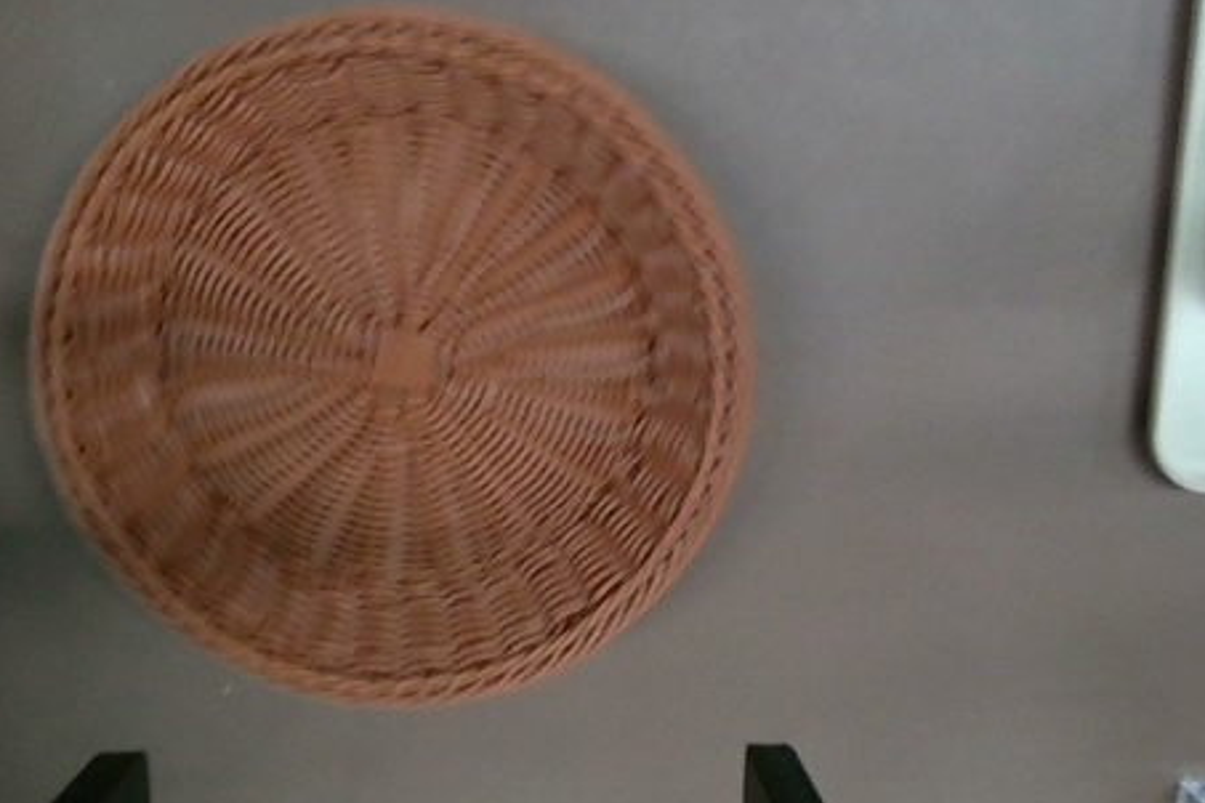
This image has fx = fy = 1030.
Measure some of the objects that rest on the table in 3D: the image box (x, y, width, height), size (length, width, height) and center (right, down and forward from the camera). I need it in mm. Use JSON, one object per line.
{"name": "round wicker basket", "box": [32, 8, 721, 697], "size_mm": [283, 282, 59], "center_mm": [-85, -15, 449]}

